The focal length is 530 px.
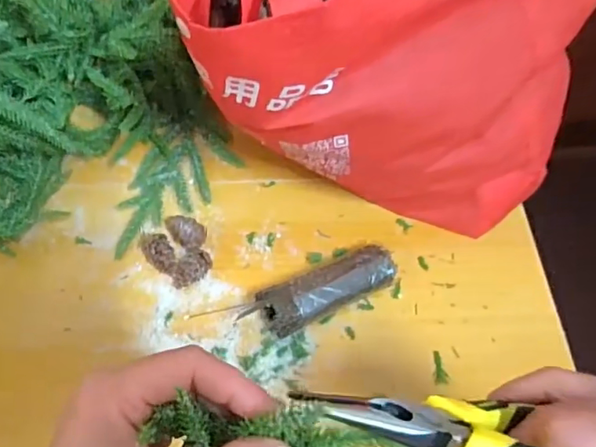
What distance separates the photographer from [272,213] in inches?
18.25

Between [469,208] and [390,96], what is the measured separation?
0.449 feet

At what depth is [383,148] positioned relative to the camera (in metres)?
0.411

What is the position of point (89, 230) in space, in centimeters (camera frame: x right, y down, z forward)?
(-17.7, 0.6, 42.1)

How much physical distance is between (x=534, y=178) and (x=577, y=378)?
0.851ft

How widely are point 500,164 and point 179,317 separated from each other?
0.275 m

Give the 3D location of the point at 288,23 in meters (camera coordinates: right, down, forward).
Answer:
(-0.008, -0.100, 0.281)

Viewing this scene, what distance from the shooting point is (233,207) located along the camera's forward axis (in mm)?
458

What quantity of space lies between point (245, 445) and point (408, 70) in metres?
0.276

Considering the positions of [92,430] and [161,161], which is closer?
[92,430]

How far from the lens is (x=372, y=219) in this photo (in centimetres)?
48.3

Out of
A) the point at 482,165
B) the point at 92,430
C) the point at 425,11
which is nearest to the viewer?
the point at 92,430

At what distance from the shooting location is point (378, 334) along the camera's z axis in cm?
43.3

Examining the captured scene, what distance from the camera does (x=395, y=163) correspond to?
42.4 cm

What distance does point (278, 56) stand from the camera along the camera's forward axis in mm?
301

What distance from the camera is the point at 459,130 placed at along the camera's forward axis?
1.379ft

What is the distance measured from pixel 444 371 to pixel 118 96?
0.330 meters

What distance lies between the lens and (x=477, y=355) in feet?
1.437

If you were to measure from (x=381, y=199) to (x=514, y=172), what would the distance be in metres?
0.101

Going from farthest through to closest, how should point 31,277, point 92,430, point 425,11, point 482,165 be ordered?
point 482,165, point 31,277, point 425,11, point 92,430

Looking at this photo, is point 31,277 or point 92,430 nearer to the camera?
point 92,430

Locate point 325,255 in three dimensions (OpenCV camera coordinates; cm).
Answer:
(1.9, 2.9, 45.7)

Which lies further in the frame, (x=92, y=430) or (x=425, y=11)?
(x=425, y=11)
